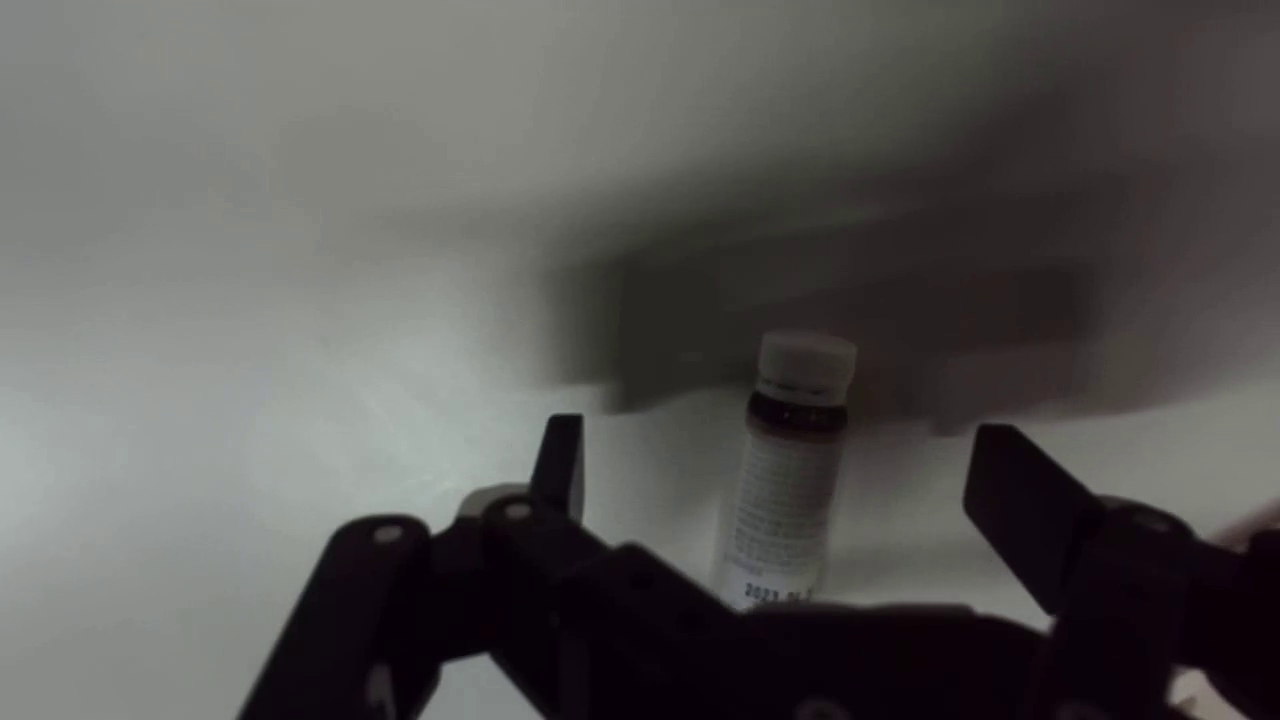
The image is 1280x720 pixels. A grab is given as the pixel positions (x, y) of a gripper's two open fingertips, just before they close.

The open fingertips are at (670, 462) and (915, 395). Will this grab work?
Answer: Yes

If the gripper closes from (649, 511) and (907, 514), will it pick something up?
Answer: Yes

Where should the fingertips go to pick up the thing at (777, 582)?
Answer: [[696, 454], [874, 478]]

